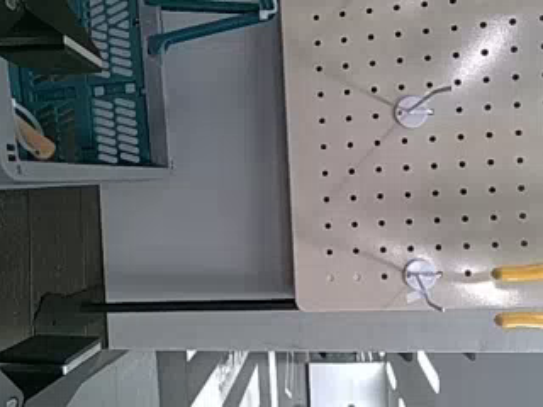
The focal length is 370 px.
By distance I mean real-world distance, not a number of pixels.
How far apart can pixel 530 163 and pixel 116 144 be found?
1.382ft

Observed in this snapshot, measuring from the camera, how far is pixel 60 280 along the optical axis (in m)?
0.417

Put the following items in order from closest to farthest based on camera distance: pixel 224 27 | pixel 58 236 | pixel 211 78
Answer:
pixel 224 27
pixel 58 236
pixel 211 78

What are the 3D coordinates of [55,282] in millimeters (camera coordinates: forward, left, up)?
(410, 240, -88)

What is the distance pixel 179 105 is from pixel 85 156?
144 millimetres

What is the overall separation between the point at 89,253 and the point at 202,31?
0.306 meters

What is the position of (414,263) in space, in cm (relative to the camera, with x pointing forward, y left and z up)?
(38.7, -15.3, -6.4)

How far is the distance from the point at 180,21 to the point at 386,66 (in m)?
0.263

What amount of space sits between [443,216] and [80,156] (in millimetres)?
378

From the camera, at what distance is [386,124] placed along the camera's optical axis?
39.3 cm

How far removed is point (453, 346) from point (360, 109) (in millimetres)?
288

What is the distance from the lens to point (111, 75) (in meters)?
0.359

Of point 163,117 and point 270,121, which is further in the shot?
point 270,121

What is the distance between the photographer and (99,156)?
14.45 inches

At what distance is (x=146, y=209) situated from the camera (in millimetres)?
480

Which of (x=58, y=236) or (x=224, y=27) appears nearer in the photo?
(x=224, y=27)

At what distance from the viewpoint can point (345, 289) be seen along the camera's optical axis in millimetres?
399

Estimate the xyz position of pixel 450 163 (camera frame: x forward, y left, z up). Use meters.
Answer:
(0.383, -0.189, 0.042)

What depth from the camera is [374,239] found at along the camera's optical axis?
395mm

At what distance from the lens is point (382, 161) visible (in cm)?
39.4

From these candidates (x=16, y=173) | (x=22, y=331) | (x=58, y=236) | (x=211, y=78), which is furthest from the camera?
(x=211, y=78)

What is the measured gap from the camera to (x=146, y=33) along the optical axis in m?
0.348

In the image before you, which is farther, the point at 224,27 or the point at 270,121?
the point at 270,121
